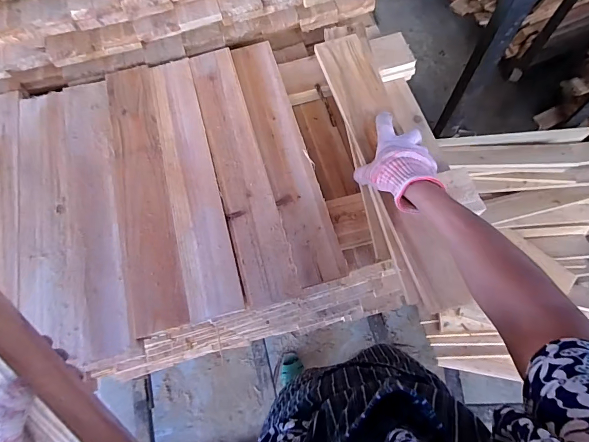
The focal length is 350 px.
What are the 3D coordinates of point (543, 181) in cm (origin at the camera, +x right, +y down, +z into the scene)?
(77.5, -12.4, 108.0)

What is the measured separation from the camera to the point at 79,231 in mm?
554

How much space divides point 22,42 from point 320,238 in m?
0.612

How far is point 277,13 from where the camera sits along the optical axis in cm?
70.6

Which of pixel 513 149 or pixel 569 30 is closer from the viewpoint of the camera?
pixel 513 149

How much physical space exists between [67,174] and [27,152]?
0.087m

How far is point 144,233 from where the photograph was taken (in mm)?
549

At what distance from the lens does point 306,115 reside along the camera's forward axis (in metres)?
0.682

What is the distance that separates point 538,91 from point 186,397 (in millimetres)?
2008

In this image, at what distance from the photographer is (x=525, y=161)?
1078mm

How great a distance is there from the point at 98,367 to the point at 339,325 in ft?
3.270

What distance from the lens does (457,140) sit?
1105mm

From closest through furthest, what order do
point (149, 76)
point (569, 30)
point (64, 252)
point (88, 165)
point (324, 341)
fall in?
point (64, 252) < point (88, 165) < point (149, 76) < point (324, 341) < point (569, 30)

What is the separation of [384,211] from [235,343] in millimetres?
812

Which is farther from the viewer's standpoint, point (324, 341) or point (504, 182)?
point (324, 341)

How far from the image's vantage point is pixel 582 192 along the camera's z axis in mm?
1100

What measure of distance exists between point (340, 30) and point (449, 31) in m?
1.617

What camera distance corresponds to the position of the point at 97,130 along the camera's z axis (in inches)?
24.30

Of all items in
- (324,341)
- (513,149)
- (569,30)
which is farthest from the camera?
(569,30)

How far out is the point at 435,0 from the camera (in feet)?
6.666

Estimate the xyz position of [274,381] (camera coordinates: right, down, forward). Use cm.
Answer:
(-7.4, 59.8, 129.7)

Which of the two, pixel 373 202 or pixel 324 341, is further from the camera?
pixel 324 341

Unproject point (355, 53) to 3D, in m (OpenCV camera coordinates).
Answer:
(0.109, -0.301, 0.624)
